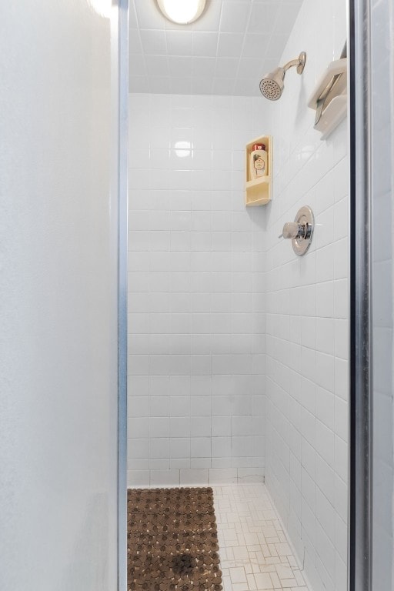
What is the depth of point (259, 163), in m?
1.873
